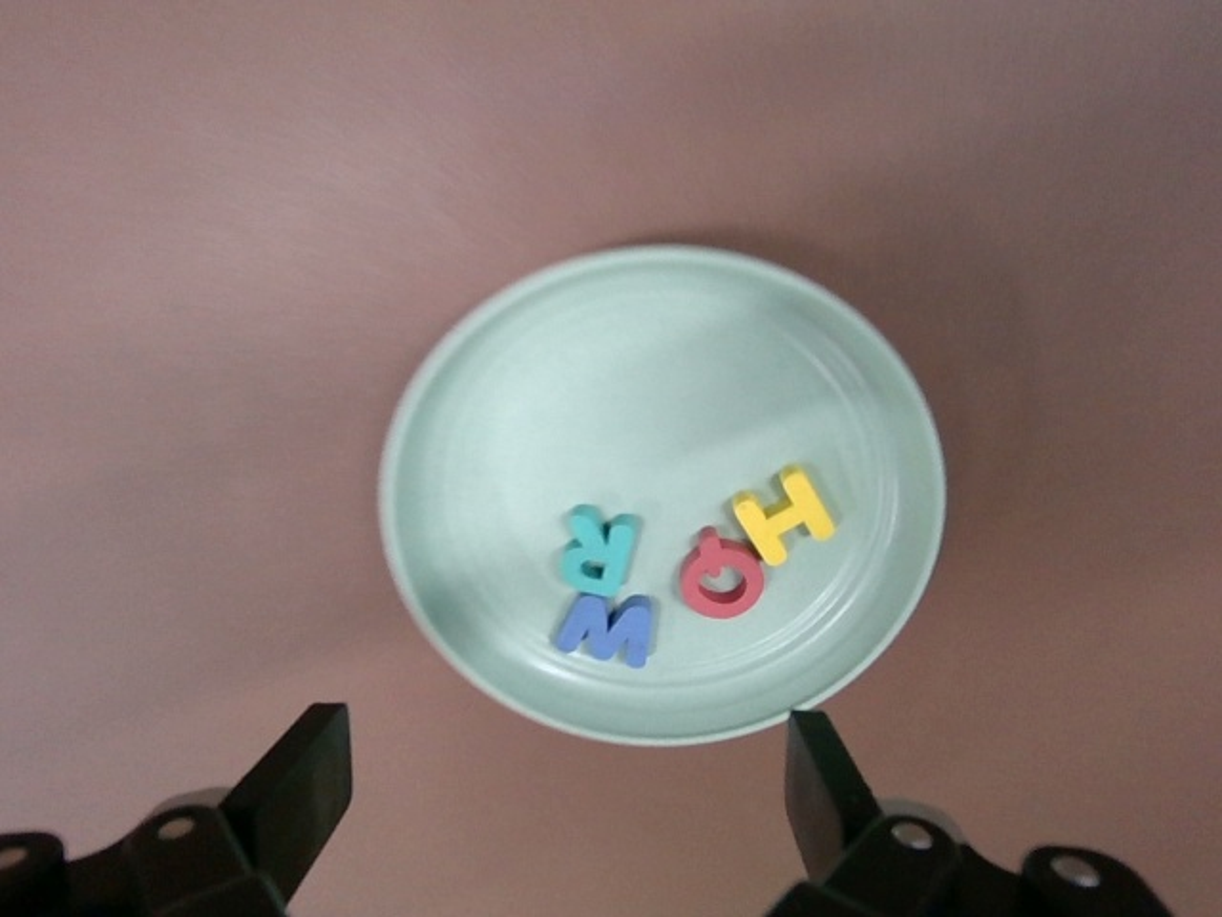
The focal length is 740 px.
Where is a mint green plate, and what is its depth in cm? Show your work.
Position in the image: (646, 383)
Edge pixels: (380, 495), (944, 495)
Size in the image = 944 - 380 = 564 px
Physical size ≈ 19.6 cm
Distance from the camera = focal length * physical size / size in the image = 740 * 19.6 / 564 = 25.7 cm
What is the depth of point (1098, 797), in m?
0.34
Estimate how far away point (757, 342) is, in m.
0.26
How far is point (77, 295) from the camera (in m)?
0.27
